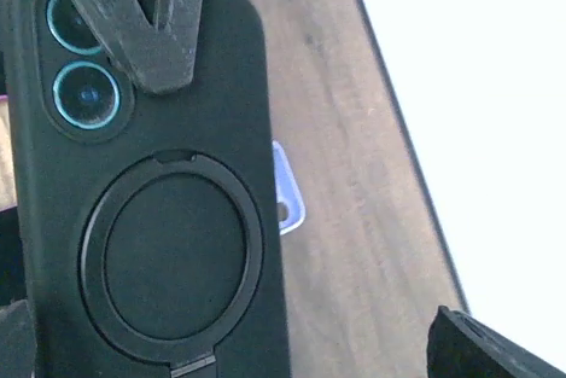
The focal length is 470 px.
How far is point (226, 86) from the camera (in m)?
0.128
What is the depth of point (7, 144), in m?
0.285
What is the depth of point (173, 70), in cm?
11.5
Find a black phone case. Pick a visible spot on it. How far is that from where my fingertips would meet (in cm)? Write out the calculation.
Where the fingertips would meet: at (240, 339), depth ~ 9.5 cm
Black phone case: at (147, 216), depth ~ 11.7 cm
Ahead = object depth - fingertip depth = 11.7 - 9.5 = 2.2 cm
Right of the fingertips ~ -2.3 cm
Down from the fingertips ~ -2.3 cm
Distance = sqrt(ahead**2 + right**2 + down**2) = sqrt(2.2**2 + (-2.3)**2 + (-2.3)**2) = 3.9 cm
